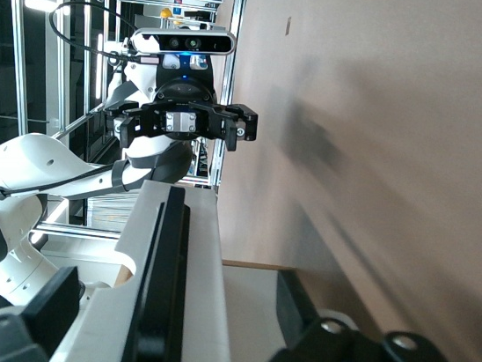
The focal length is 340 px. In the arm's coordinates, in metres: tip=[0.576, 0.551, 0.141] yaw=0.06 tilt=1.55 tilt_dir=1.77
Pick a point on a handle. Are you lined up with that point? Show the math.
Handle: pixel (165, 291)
Going straight down, the gripper lands at: (464, 302)
Gap right in the picture ~ -0.019 m
Gap up in the picture ~ 0.011 m
Picture right, in the arm's axes = (cos(yaw), sin(yaw)) = (cos(0.06), sin(0.06)) = (0.998, 0.060)
Picture up, in the arm's axes = (-sin(yaw), cos(yaw)) = (-0.060, 0.998)
Move = gap right * picture right + gap up * picture up = -0.019 * (0.998, 0.060) + 0.011 * (-0.060, 0.998) = (-0.020, 0.010) m
Goal = tip + move = (0.576, 0.551) + (-0.020, 0.010) = (0.556, 0.561) m
Length of the move = sqrt((-0.020)**2 + 0.010**2) = 0.022 m
Lined up (within 0.02 m)? 0.022 >= 0.02, so no
